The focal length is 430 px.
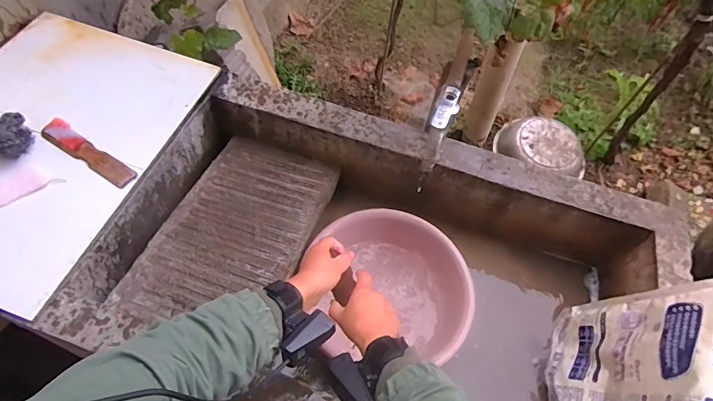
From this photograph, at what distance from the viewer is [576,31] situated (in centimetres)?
228.4

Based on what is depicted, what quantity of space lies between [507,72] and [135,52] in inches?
47.82

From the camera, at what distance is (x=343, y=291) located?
0.60 metres

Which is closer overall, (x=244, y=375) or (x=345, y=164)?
(x=244, y=375)

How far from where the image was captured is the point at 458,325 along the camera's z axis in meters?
0.78

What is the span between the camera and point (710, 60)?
7.246 feet

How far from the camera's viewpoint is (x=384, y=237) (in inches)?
35.13

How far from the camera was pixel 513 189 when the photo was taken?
2.838 feet

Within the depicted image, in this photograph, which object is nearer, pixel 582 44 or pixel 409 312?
pixel 409 312

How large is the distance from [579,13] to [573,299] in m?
1.81

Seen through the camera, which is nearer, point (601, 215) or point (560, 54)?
point (601, 215)

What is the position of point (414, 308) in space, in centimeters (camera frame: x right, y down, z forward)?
(11.8, 22.0, 87.6)

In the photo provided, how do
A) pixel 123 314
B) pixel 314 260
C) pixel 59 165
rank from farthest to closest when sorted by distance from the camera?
pixel 59 165, pixel 123 314, pixel 314 260

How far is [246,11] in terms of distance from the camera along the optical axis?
1.63 m

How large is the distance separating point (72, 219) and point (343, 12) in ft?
6.42

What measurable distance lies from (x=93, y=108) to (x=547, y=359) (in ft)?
3.42

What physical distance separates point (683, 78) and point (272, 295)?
2527 mm

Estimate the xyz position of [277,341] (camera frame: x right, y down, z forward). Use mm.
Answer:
(-90, 160, 482)

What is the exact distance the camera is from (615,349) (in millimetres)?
773

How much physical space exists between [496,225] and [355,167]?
34.7cm

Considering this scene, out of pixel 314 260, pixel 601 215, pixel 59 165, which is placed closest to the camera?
pixel 314 260

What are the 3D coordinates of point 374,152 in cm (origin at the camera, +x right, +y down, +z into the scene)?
(3.6, -10.2, 91.4)

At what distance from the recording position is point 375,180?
984 millimetres
